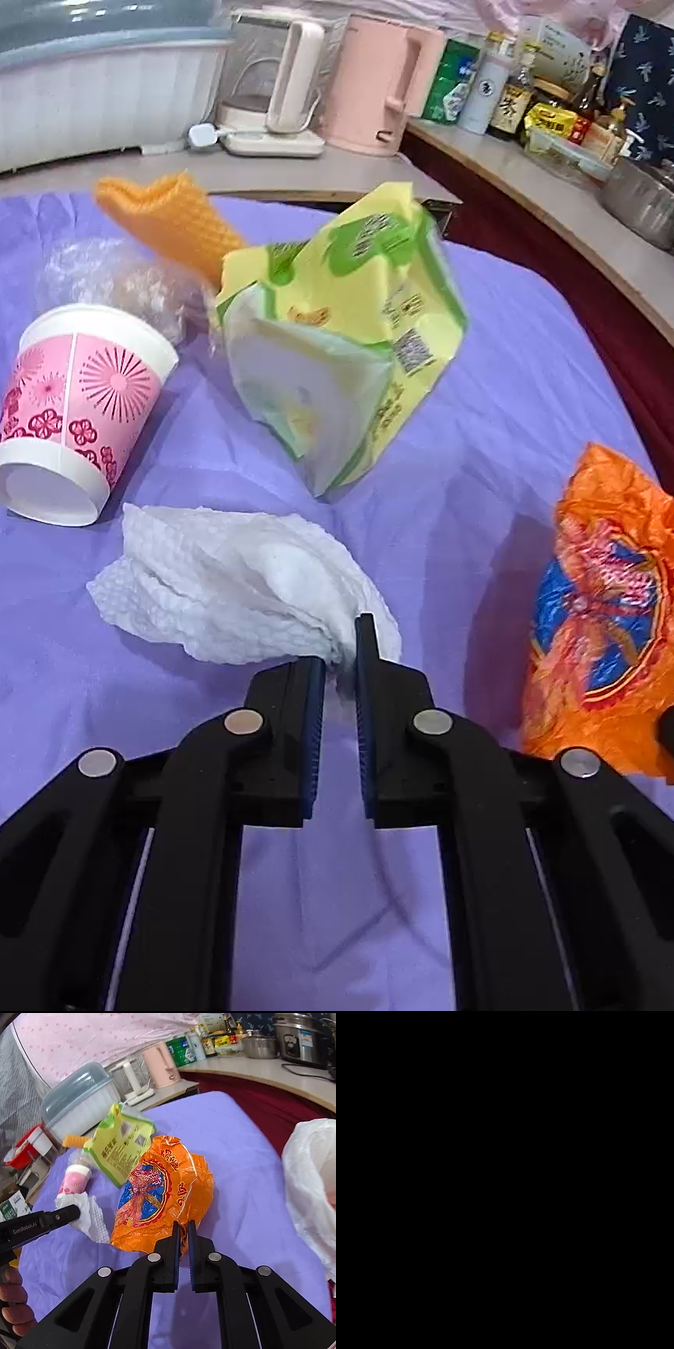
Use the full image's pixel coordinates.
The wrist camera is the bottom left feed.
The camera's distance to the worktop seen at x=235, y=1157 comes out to 224 mm.
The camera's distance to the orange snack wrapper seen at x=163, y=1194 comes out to 140 mm.
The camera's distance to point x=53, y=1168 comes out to 514 mm.
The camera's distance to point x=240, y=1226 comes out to 161 mm.
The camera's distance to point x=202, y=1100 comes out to 396 mm.
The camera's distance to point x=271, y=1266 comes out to 119 mm.
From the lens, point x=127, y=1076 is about 602 mm away.
